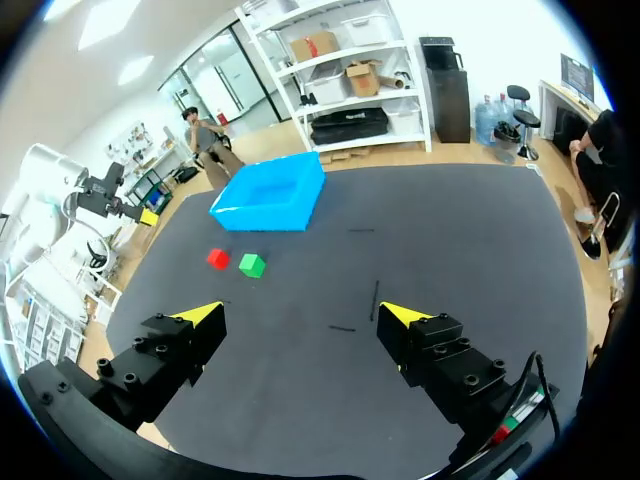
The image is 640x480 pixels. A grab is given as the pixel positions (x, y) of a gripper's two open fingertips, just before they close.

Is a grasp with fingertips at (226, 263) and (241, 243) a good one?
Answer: No

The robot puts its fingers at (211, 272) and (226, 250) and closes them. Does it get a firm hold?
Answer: Yes

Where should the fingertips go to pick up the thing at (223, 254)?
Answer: [[213, 270], [228, 251]]

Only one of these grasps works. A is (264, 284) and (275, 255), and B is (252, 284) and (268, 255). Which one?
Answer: B

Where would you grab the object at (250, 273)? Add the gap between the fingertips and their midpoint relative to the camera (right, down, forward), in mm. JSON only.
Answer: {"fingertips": [[237, 276], [274, 260]], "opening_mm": 80, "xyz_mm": [-96, 64, 368]}

